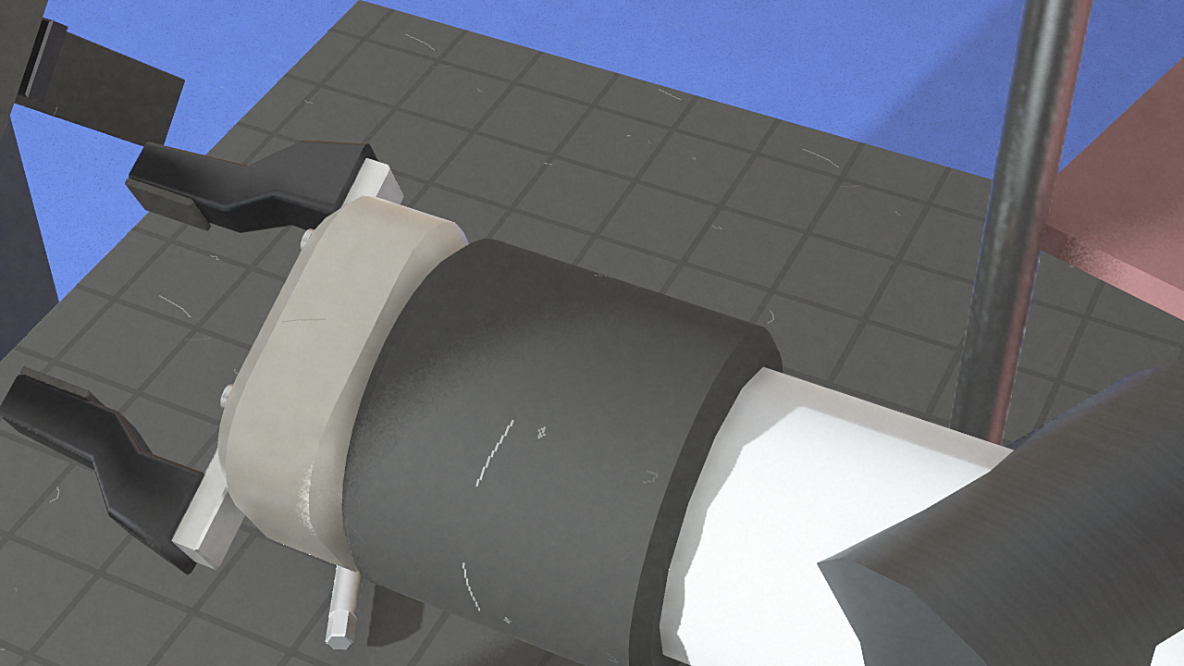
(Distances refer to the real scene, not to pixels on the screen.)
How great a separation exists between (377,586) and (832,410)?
0.353m

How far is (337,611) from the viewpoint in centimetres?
64.7

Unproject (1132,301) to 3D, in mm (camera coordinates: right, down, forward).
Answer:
(213, -13, 774)

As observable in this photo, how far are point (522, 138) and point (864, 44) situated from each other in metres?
1.624

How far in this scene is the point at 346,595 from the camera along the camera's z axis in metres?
0.652

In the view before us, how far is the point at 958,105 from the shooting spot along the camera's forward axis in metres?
2.321

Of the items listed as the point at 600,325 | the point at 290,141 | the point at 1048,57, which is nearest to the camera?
the point at 600,325

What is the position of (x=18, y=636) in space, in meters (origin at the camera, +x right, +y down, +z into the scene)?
(-0.192, 0.102, 0.659)

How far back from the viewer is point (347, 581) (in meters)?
0.656

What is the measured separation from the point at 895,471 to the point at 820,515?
15mm

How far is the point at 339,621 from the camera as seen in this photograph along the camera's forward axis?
2.115 feet

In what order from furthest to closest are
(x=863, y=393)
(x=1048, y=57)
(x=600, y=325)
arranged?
(x=863, y=393) > (x=1048, y=57) > (x=600, y=325)

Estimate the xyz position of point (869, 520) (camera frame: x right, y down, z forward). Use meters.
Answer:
(0.047, 0.032, 0.332)

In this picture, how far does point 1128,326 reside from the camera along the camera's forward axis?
2.506ft

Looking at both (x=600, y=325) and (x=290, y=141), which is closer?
(x=600, y=325)

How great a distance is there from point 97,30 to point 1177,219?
7.181 feet

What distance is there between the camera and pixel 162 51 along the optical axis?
240.8 cm

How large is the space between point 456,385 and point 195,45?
7.061ft

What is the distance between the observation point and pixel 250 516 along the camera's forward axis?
0.375 metres

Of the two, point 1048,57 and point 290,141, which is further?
point 290,141

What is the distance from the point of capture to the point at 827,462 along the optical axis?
338mm

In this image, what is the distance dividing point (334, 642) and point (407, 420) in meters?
0.313

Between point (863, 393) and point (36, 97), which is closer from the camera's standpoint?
point (36, 97)
